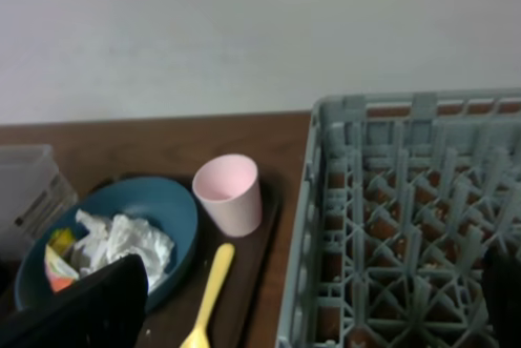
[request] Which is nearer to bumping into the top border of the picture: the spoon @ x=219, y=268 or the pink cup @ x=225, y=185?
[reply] the pink cup
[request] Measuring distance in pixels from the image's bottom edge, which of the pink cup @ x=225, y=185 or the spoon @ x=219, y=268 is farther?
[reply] the pink cup
